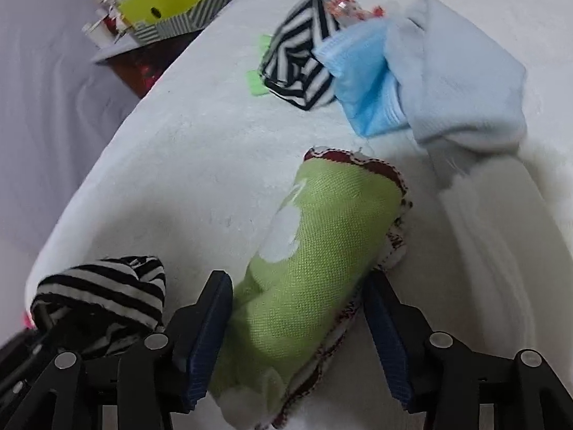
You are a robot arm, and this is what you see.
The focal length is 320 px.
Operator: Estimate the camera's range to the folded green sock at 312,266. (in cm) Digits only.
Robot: 10.0
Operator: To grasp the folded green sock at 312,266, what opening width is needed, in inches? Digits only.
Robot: 1.7
